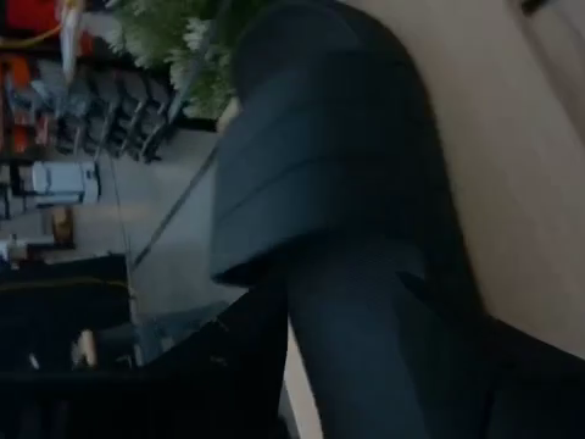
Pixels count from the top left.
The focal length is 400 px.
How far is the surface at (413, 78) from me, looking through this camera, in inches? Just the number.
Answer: 6
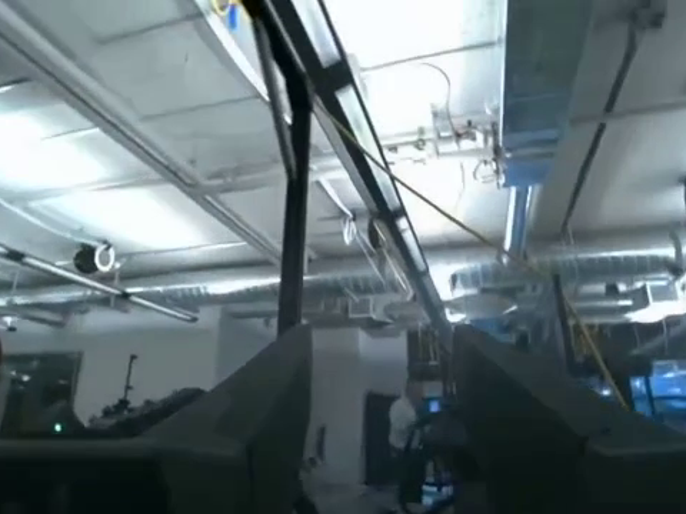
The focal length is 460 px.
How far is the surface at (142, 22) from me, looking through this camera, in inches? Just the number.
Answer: 78
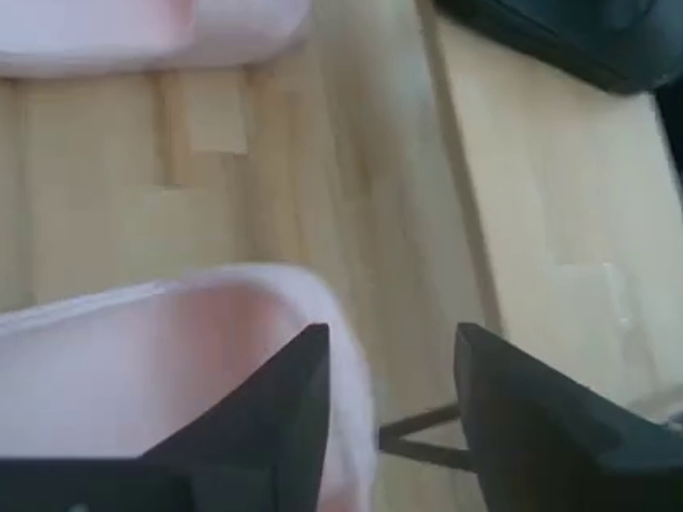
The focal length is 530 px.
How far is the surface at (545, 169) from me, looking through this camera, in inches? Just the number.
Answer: 11
